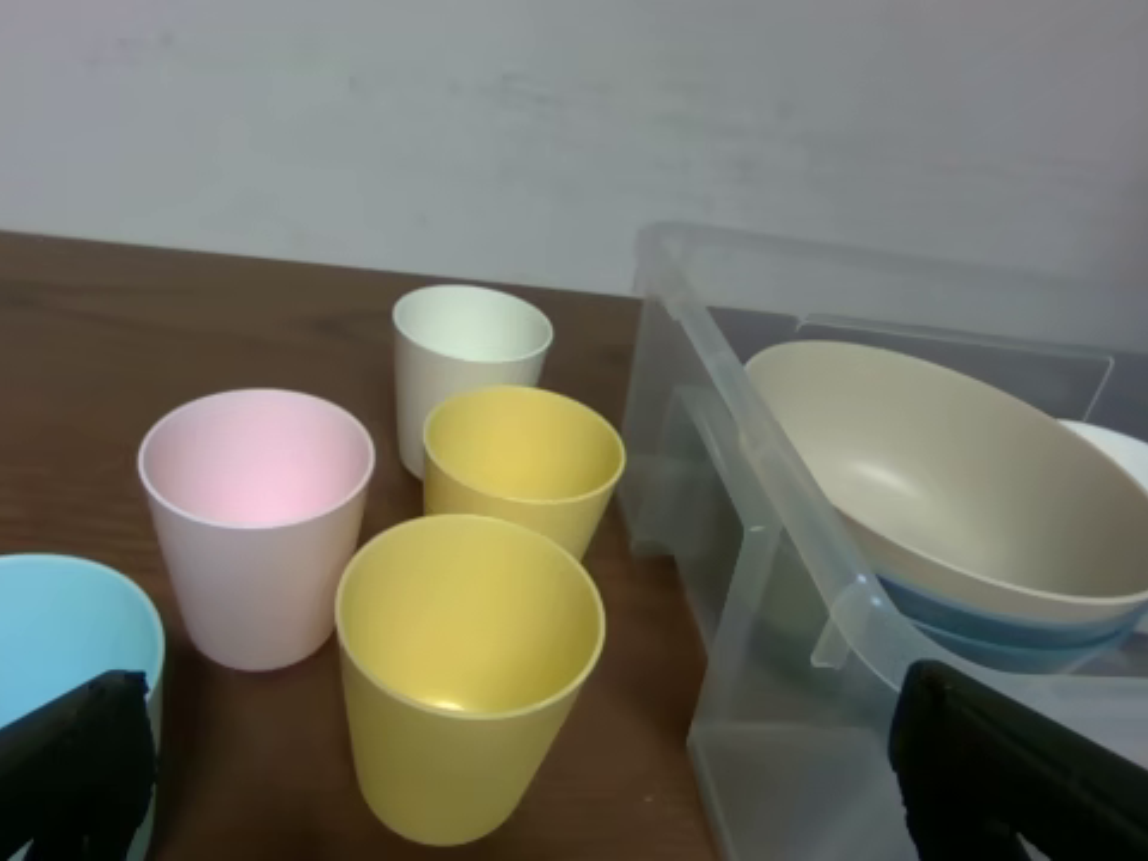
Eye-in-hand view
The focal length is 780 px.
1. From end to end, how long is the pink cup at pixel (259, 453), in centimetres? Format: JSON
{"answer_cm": 9.9}
